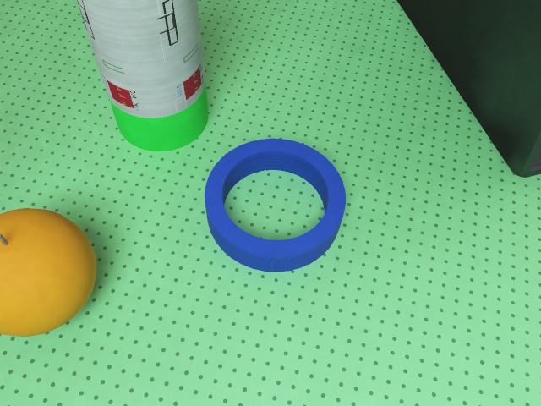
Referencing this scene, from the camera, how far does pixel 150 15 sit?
0.305 meters

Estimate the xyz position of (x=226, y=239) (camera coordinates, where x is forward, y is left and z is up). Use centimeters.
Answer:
(34.4, 3.0, -2.5)

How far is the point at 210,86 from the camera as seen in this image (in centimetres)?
45.1

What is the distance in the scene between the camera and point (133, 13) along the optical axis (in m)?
0.300

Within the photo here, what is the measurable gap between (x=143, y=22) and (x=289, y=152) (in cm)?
13.8

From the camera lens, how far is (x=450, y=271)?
1.187ft

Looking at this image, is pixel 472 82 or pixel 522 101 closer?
pixel 522 101

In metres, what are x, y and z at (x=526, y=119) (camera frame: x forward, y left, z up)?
(0.363, -0.181, 0.059)

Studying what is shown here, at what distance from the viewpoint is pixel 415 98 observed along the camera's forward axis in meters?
0.452

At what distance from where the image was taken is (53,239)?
292mm

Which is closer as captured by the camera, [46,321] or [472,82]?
[46,321]

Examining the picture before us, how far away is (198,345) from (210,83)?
0.768 ft

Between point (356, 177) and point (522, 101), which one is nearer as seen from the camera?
point (522, 101)

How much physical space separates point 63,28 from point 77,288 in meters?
0.298

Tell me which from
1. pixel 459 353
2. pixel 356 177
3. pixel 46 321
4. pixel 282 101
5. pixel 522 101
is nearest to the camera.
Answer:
pixel 46 321

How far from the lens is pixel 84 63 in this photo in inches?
18.15

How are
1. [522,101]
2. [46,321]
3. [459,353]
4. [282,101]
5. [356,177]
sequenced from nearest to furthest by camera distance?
[46,321], [459,353], [522,101], [356,177], [282,101]

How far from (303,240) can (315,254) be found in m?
0.016

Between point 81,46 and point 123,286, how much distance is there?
24.8 cm

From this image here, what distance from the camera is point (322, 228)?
0.349m

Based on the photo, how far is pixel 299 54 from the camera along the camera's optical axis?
1.566 feet

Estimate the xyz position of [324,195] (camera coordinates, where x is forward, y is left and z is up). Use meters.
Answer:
(0.382, -0.040, 0.005)

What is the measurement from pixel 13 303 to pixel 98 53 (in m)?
0.168
